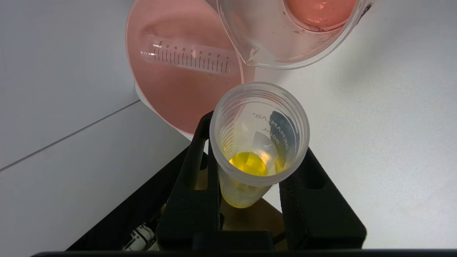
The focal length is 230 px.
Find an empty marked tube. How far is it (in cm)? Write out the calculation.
Location: (189, 59)
Opposite edges: (188, 68), (192, 44)
Apparent size = √((192 − 188)² + (68 − 44)²) = 24 px
Actual size ≈ 2.6 cm
Depth = focal length × actual size / apparent size = 230 × 2.6 / 24 = 24.9 cm
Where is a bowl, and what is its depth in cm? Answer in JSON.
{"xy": [178, 81], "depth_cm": 29.9}
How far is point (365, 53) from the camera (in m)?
0.20
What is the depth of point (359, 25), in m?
0.20
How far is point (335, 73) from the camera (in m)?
0.23
